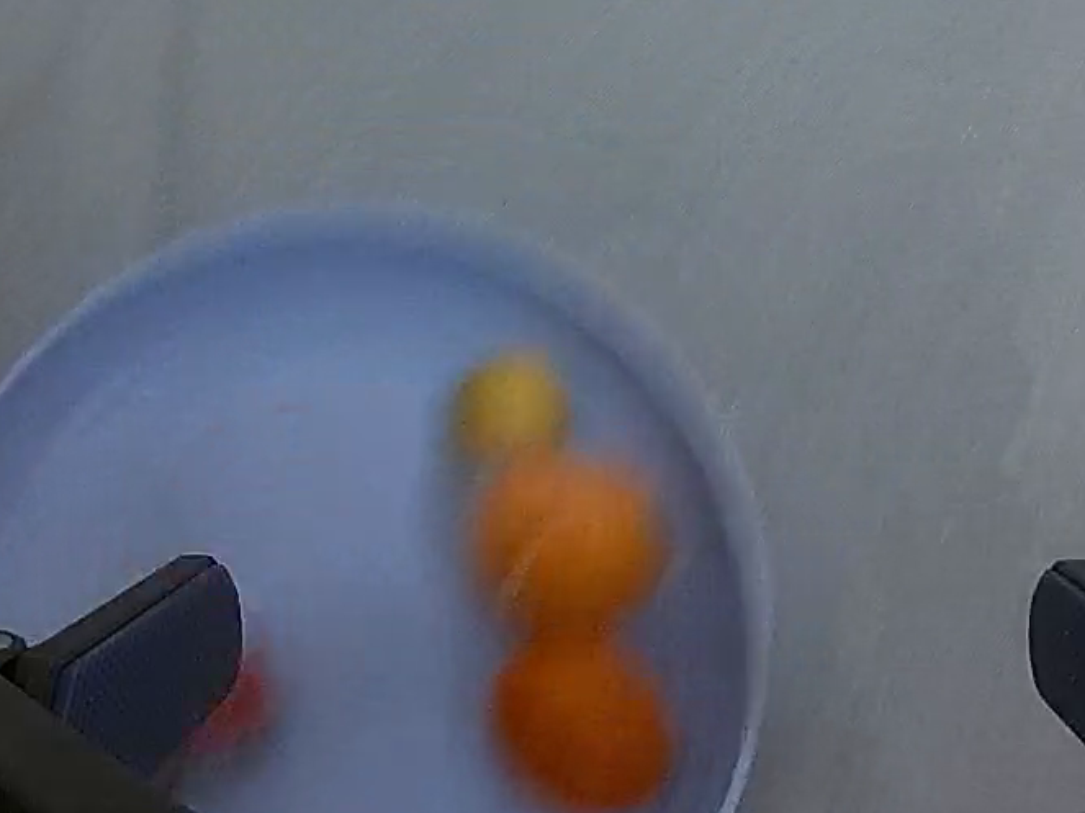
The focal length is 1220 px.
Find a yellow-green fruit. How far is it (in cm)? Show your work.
Position in the image: (511, 404)
Endpoints: (452, 419), (565, 390)
Size in the image = √((565 − 452)² + (419 − 390)²) = 117 px
Actual size ≈ 2.6 cm
Depth = focal length × actual size / size in the image = 1220 × 2.6 / 117 = 27.1 cm
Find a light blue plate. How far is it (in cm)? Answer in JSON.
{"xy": [247, 396], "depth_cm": 28.2}
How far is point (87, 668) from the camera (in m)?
0.101
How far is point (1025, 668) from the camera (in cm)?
24.1
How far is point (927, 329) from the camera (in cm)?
28.5
